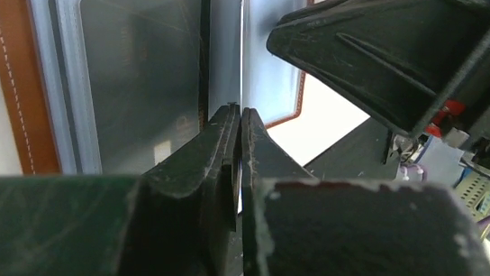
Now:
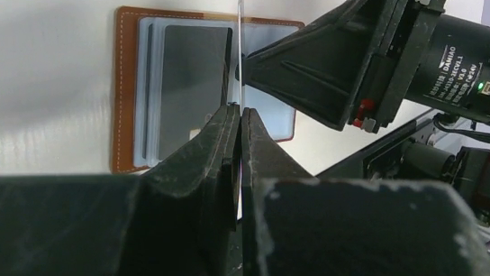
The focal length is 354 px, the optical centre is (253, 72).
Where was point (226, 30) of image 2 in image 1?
out of view
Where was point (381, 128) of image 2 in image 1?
hidden
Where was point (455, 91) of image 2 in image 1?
moved
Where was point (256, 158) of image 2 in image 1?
on the gripper
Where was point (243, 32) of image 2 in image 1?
out of view
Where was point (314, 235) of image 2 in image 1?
on the gripper
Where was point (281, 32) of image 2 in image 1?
out of view
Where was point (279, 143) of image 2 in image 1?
[286, 123]
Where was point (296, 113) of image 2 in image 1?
[309, 81]
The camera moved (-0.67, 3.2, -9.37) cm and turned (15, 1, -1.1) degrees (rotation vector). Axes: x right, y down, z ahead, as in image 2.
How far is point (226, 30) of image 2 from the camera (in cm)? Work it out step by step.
Match in image 1: out of view, so can't triangulate
Estimated depth ≈ 24.2 cm
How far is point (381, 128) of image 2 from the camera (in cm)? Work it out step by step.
Match in image 1: hidden, so can't triangulate
Estimated depth ≈ 44.7 cm
